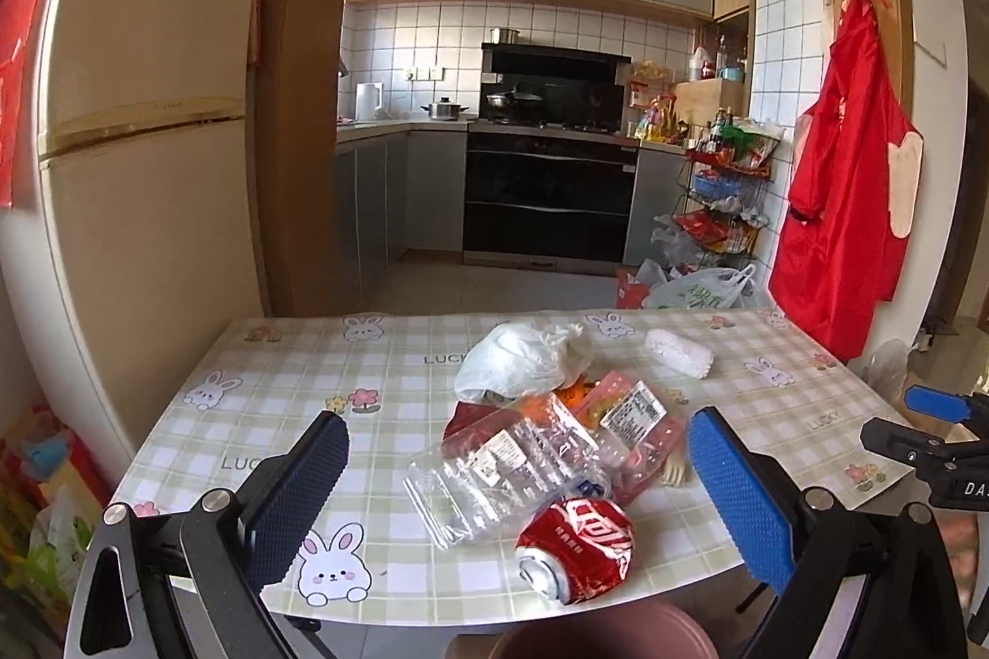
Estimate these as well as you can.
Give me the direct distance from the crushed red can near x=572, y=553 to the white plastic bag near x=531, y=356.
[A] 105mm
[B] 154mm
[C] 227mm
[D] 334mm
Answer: C
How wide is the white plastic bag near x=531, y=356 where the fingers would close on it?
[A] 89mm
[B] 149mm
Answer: A
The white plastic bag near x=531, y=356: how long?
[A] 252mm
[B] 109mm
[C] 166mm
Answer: C
